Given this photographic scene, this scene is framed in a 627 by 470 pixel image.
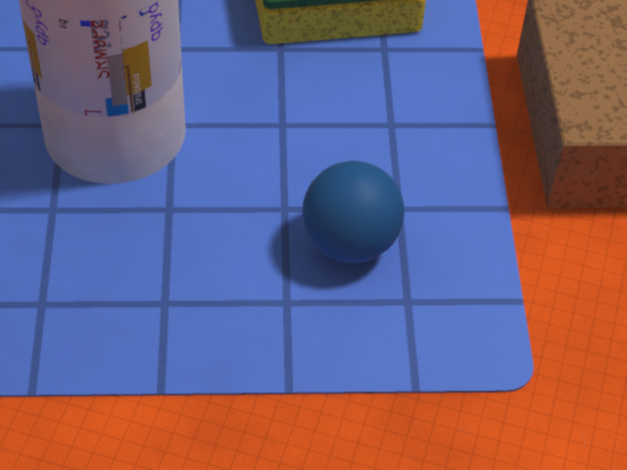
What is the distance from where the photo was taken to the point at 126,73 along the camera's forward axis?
0.511 m

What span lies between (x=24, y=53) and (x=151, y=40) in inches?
4.67

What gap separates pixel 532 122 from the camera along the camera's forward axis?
58.3 cm

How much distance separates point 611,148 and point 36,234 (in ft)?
0.756

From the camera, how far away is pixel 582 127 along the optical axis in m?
0.533

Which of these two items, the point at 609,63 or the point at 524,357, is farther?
the point at 609,63

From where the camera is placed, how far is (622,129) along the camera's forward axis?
1.750 ft

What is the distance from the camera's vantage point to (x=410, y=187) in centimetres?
56.2

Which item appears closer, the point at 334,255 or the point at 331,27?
the point at 334,255

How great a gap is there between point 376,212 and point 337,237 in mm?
17

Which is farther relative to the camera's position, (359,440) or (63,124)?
(63,124)

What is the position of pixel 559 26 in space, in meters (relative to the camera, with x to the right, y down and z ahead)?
(0.104, -0.088, 0.570)

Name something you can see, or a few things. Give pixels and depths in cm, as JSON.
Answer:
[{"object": "ball", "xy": [353, 211], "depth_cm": 50.7}]

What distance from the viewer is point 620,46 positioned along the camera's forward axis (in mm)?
563

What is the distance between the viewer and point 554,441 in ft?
1.608

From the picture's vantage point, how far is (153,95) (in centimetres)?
52.8

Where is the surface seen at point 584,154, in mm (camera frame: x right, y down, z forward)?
(107, -32, 532)

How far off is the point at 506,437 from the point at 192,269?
0.138 metres
